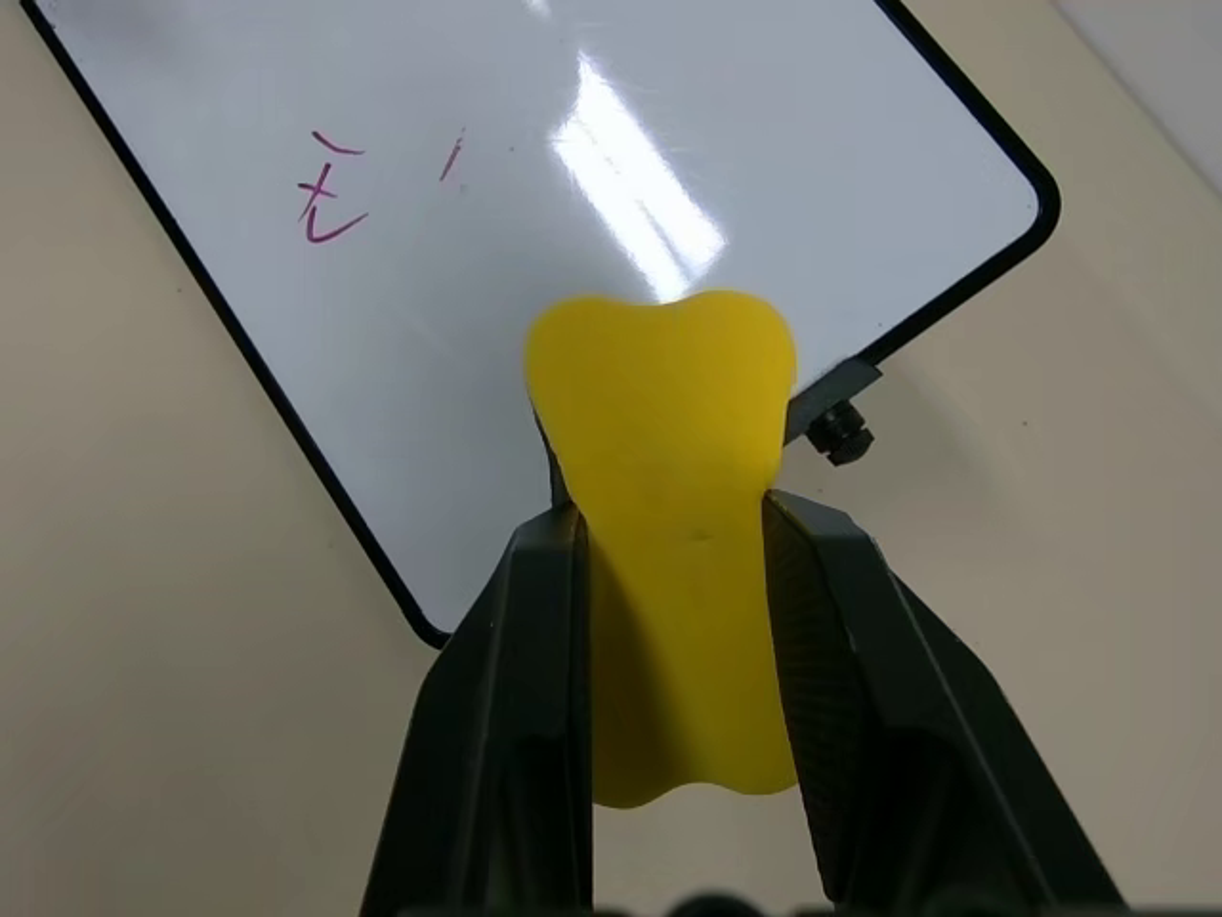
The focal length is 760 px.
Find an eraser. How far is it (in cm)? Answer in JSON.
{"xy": [669, 518], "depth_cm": 9.7}
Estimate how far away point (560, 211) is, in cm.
20.9
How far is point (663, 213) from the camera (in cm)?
20.4
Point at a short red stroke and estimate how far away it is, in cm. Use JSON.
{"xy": [453, 157], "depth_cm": 21.3}
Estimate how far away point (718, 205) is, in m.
0.202
